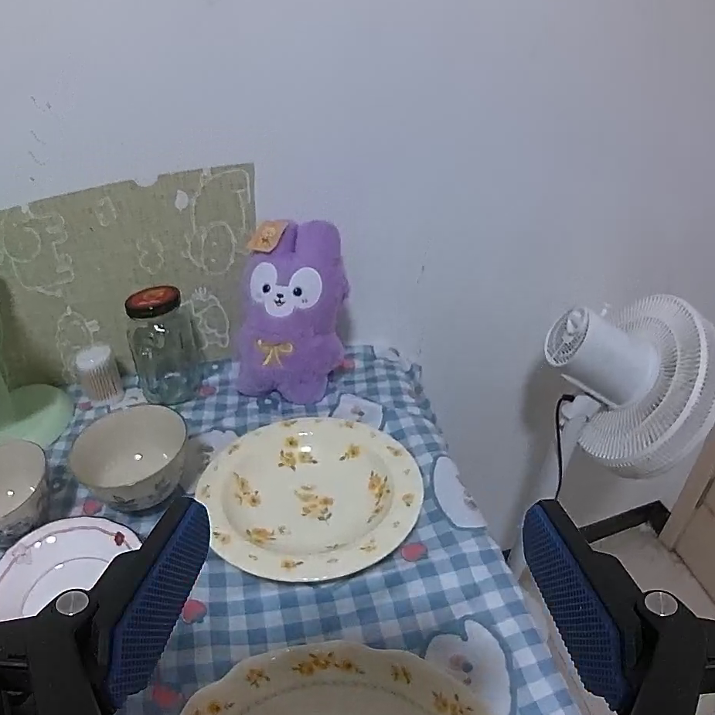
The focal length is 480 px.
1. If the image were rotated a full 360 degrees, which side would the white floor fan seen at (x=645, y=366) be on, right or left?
right
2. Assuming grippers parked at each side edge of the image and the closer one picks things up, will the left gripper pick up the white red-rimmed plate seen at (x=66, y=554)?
yes
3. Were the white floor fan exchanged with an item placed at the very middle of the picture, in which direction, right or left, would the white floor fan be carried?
left
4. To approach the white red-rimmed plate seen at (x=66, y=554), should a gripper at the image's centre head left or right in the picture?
left
